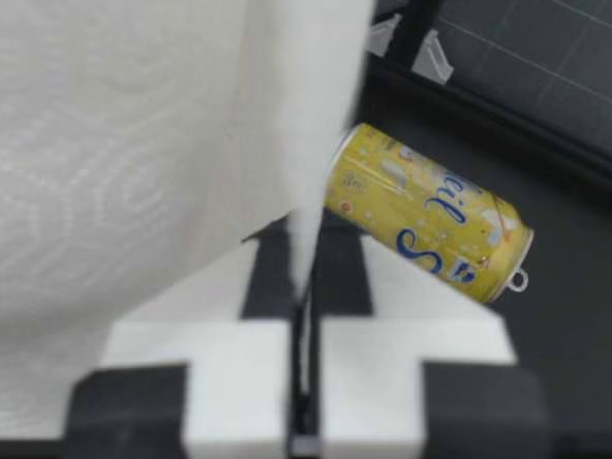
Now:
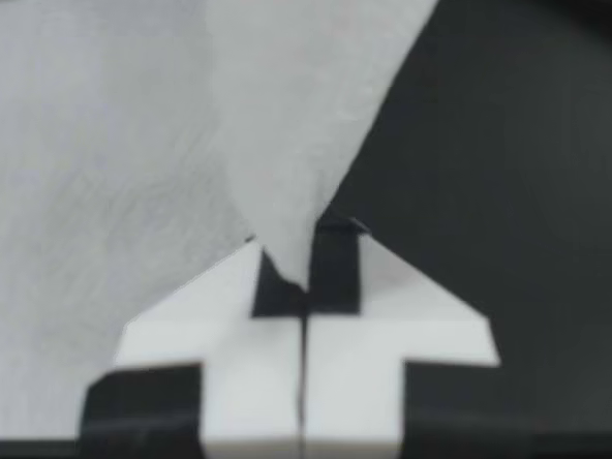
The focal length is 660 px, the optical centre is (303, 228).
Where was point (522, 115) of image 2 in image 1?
out of view
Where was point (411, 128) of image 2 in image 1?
out of view
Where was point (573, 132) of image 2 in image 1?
out of view
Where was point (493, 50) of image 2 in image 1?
out of view
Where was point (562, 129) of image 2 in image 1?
out of view
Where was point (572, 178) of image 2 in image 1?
out of view
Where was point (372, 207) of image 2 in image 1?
out of view
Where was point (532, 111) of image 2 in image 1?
out of view
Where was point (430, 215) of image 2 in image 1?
out of view
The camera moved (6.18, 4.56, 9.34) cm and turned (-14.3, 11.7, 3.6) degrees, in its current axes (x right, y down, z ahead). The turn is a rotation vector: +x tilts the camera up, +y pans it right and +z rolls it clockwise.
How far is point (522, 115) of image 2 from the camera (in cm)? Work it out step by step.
In image 1: out of view, so can't triangulate
Estimated depth ≈ 35.9 cm
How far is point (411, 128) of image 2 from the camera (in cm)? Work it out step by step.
In image 1: out of view, so can't triangulate
Estimated depth ≈ 32.5 cm
